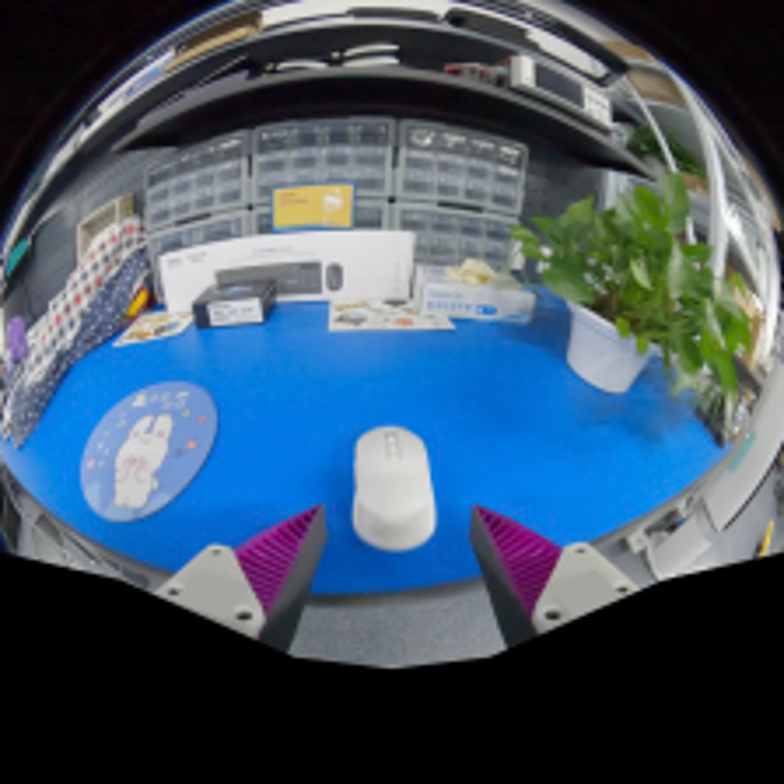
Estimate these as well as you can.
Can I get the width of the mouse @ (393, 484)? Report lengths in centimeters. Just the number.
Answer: 5.7
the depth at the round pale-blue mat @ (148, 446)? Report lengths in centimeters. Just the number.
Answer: 24.6
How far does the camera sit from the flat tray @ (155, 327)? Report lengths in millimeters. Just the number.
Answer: 479
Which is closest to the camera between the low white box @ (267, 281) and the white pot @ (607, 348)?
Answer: white pot
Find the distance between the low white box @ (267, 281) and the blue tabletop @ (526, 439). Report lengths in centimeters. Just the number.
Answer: 49.8
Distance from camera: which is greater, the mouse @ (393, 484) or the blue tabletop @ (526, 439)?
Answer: blue tabletop
